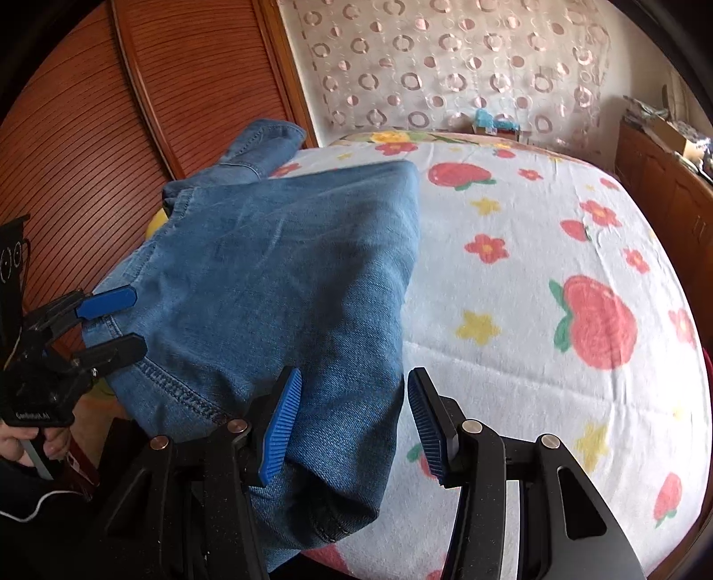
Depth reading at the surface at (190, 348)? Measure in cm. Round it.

roughly 15 cm

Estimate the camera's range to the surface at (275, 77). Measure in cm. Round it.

roughly 95 cm

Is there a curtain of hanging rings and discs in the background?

Yes, strands of rings and discs hang at the back of the room.

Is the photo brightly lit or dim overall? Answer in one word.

Bright

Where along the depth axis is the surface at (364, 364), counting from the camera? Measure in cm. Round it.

roughly 11 cm

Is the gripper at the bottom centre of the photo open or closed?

The gripper at the bottom centre is open.

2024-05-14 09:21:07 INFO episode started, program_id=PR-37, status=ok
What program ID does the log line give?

The log line gives the program ID as PR-37.

